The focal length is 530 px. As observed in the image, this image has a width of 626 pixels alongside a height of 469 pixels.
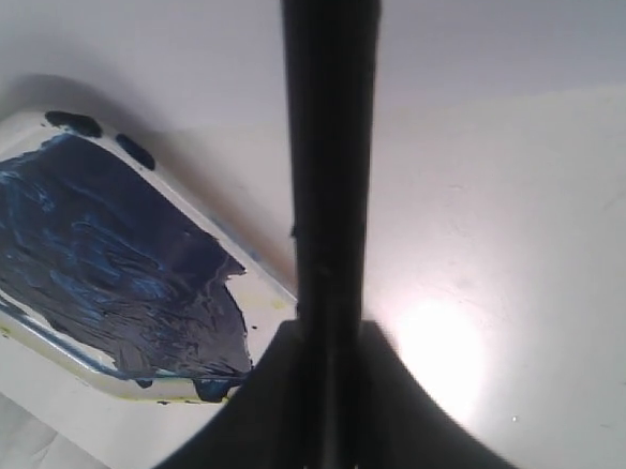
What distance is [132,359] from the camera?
1.125 feet

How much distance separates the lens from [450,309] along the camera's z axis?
18.7 cm

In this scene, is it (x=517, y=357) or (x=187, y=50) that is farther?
(x=517, y=357)

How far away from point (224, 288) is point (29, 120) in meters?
0.10

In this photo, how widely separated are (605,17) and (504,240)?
0.07 m

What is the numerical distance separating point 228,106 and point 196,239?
71mm

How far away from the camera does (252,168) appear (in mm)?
162

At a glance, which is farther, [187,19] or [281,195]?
[281,195]

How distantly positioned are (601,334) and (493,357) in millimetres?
43

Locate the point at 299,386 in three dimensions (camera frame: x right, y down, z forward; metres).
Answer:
(-0.002, 0.024, 0.084)

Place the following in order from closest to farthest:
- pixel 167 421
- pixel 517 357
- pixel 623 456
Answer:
pixel 517 357
pixel 623 456
pixel 167 421

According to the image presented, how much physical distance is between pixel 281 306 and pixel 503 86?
0.14 m

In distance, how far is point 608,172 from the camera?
0.12 meters

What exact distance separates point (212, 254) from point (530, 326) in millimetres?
118

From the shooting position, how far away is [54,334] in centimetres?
35.5

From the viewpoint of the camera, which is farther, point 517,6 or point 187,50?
point 187,50

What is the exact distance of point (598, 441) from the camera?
22.7 centimetres

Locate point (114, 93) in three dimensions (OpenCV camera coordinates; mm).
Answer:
(-58, -41, 156)

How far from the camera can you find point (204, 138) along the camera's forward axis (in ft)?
0.52

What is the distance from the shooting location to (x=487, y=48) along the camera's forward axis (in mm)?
108

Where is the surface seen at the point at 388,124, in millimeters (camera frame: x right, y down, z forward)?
(19, -28, 131)

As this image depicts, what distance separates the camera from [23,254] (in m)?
0.27

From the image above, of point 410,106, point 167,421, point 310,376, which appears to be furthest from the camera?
point 167,421
